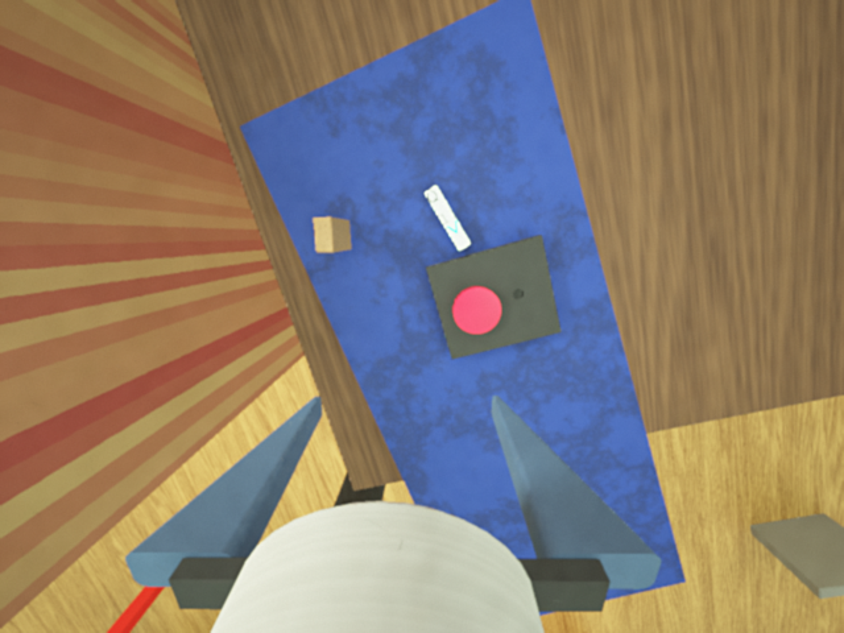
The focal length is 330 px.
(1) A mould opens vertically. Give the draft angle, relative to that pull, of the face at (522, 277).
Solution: 90 degrees
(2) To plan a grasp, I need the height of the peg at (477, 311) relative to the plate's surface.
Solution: 7 mm
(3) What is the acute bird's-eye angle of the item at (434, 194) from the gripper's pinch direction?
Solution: 58 degrees
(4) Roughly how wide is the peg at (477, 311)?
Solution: 39 mm
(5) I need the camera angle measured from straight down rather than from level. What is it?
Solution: 14 degrees
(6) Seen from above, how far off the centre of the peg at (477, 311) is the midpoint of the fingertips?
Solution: 49 mm
